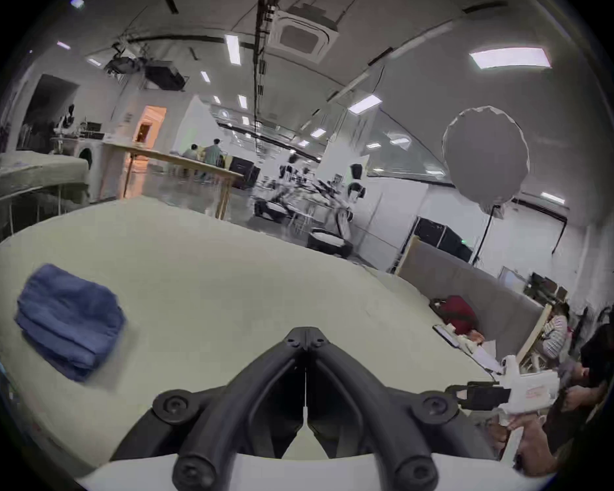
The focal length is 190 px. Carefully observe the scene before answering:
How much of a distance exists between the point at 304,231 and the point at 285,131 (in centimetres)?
674.4

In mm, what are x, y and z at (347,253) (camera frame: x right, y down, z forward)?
(608, 124, 2794)

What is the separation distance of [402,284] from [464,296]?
0.45 meters

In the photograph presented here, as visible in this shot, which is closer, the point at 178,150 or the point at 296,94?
the point at 178,150

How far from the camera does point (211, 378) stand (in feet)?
0.66

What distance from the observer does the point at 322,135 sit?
22.047 feet

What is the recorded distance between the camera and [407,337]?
1.750 ft

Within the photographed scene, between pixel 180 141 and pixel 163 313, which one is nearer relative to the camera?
pixel 163 313

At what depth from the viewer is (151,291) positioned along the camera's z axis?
0.29m

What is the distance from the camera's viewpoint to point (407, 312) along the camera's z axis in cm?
74.9

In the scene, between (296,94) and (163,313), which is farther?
(296,94)

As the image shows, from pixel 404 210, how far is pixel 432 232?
1.66m

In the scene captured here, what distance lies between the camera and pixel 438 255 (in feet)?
3.55

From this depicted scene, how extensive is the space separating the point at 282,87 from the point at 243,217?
6453mm

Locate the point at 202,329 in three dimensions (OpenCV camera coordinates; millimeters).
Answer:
(-190, 152, 284)

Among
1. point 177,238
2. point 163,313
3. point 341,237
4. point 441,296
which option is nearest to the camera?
point 163,313

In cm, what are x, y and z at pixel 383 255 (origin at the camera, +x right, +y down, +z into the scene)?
(134.1, 18.1, 308.5)

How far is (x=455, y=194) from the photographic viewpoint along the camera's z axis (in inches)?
224.03

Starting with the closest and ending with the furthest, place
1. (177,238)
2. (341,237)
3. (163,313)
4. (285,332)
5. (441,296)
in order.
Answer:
(163,313)
(285,332)
(177,238)
(441,296)
(341,237)

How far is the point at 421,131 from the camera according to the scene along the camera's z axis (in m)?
5.47

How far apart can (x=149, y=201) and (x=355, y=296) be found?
117.2cm

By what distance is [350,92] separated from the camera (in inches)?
195.59

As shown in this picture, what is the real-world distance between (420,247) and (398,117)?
6.91m
